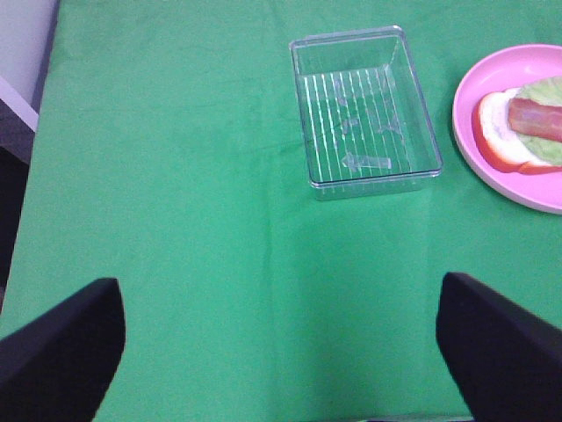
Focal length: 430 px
Q: Say the depth of pixel x=296, y=258. I need it in centimetres.
A: 44.7 centimetres
Q: i need the depth for pixel x=264, y=316
I need it in centimetres.
A: 42.3 centimetres
Q: Depth reading at pixel x=122, y=208, in centimetres?
A: 48.1 centimetres
Q: Which is farther away in this picture, pixel x=386, y=69 or pixel x=178, y=309?
A: pixel x=386, y=69
Q: How far off is pixel x=371, y=280 from whoever took this picture, in centimetres?
A: 43.3 centimetres
Q: is the camera less than 18 centimetres away from pixel x=46, y=310
True or false?
A: false
